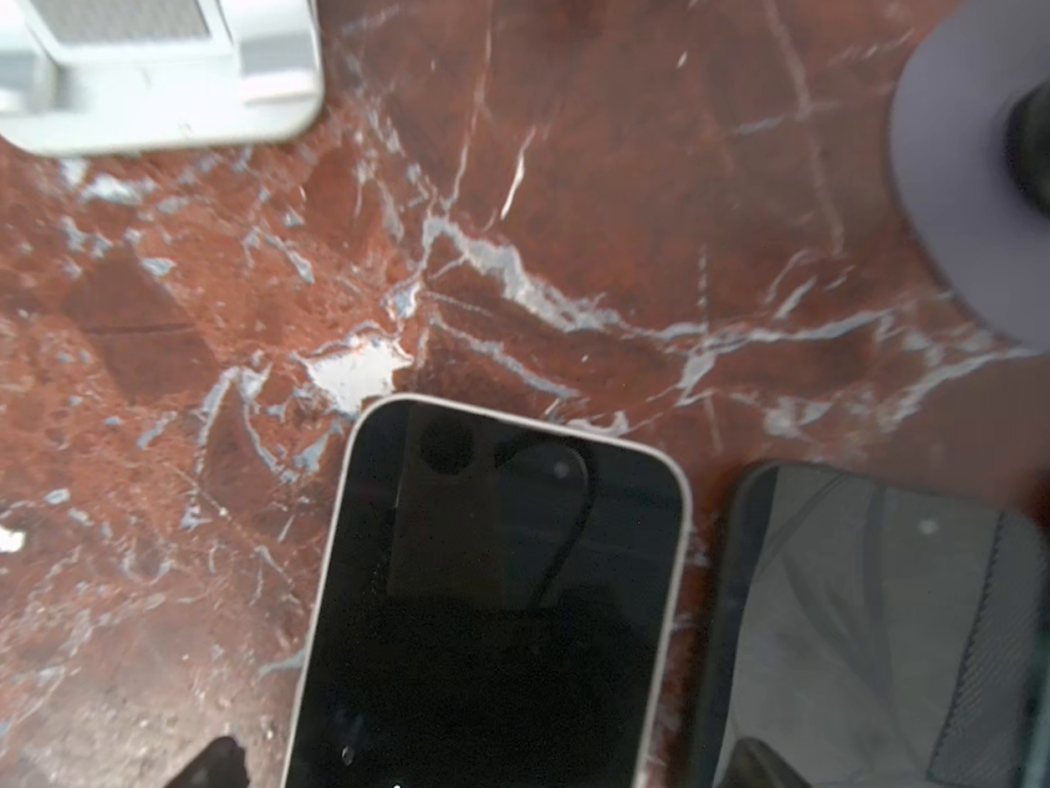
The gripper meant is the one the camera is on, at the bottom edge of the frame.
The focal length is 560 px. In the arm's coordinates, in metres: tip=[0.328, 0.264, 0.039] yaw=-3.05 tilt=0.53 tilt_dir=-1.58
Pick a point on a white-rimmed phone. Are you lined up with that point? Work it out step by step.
White-rimmed phone: pixel (479, 673)
Where the gripper would land: (479, 713)
Error right in the picture ≈ 0.000 m
Error up in the picture ≈ 0.007 m
Picture right, in the arm's axes = (cos(yaw), sin(yaw)) = (cos(-3.05), sin(-3.05)) = (-0.996, -0.091)
Picture up, in the arm's axes = (-sin(yaw), cos(yaw)) = (0.091, -0.996)
Move = error right × picture right + error up × picture up = 0.000 × (-0.996, -0.091) + 0.007 × (0.091, -0.996) = (0.001, -0.007) m
New position = tip + move = (0.328, 0.264) + (0.001, -0.007) = (0.329, 0.257) m
Length of the move = √(0.001² + (-0.007)²) = 0.007 m
Lined up (within 0.02 m)? 0.007 < 0.02, so yes
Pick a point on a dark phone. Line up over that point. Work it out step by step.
Dark phone: pixel (863, 700)
Where the gripper would land: (479, 713)
Error right in the picture ≈ 0.082 m
Error up in the picture ≈ 0.001 m
Picture right, in the arm's axes = (cos(yaw), sin(yaw)) = (cos(-3.05), sin(-3.05)) = (-0.996, -0.091)
Picture up, in the arm's axes = (-sin(yaw), cos(yaw)) = (0.091, -0.996)
Move = error right × picture right + error up × picture up = 0.082 × (-0.996, -0.091) + 0.001 × (0.091, -0.996) = (-0.082, -0.008) m
New position = tip + move = (0.328, 0.264) + (-0.082, -0.008) = (0.246, 0.256) m
Length of the move = √((-0.082)² + (-0.008)²) = 0.082 m
Lined up to begin with (within 0.02 m)? 0.082 ≥ 0.02, so no
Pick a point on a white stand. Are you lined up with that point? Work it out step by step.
White stand: pixel (132, 50)
Where the gripper would land: (479, 713)
Error right in the picture ≈ -0.068 m
Error up in the picture ≈ 0.120 m
Picture right, in the arm's axes = (cos(yaw), sin(yaw)) = (cos(-3.05), sin(-3.05)) = (-0.996, -0.091)
Picture up, in the arm's axes = (-sin(yaw), cos(yaw)) = (0.091, -0.996)
Move = error right × picture right + error up × picture up = -0.068 × (-0.996, -0.091) + 0.120 × (0.091, -0.996) = (0.079, -0.113) m
New position = tip + move = (0.328, 0.264) + (0.079, -0.113) = (0.407, 0.151) m
Length of the move = √(0.079² + (-0.113)²) = 0.138 m
Lined up (within 0.02 m)? 0.138 ≥ 0.02, so no
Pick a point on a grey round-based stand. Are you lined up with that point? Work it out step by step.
Grey round-based stand: pixel (957, 225)
Where the gripper would land: (479, 713)
Error right in the picture ≈ 0.112 m
Error up in the picture ≈ 0.101 m
Picture right, in the arm's axes = (cos(yaw), sin(yaw)) = (cos(-3.05), sin(-3.05)) = (-0.996, -0.091)
Picture up, in the arm's axes = (-sin(yaw), cos(yaw)) = (0.091, -0.996)
Move = error right × picture right + error up × picture up = 0.112 × (-0.996, -0.091) + 0.101 × (0.091, -0.996) = (-0.102, -0.111) m
New position = tip + move = (0.328, 0.264) + (-0.102, -0.111) = (0.226, 0.153) m
Length of the move = √((-0.102)² + (-0.111)²) = 0.151 m
Lined up (within 0.02 m)? 0.151 ≥ 0.02, so no
